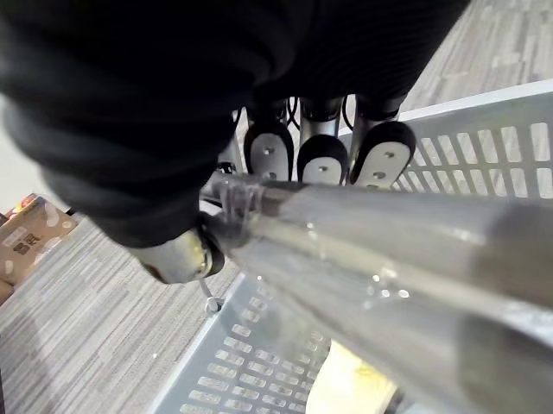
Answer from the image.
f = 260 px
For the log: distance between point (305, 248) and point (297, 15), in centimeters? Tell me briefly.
Going straight from point (305, 248) to point (297, 15) covers 5.5 cm.
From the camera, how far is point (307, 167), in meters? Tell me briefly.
The distance between the lens and point (307, 167) is 0.107 m.
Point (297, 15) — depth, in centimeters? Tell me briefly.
Relative to the camera, point (297, 15) sits at a depth of 4.9 cm.
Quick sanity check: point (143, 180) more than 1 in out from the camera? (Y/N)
Y.
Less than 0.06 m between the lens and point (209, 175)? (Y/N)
N.
